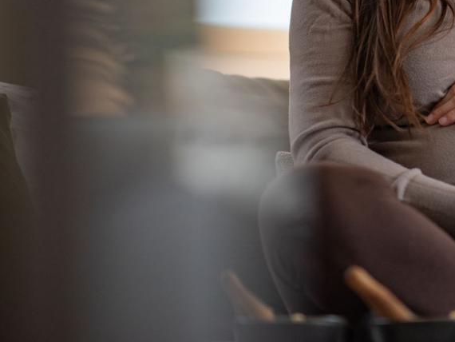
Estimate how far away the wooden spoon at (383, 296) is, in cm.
224.4
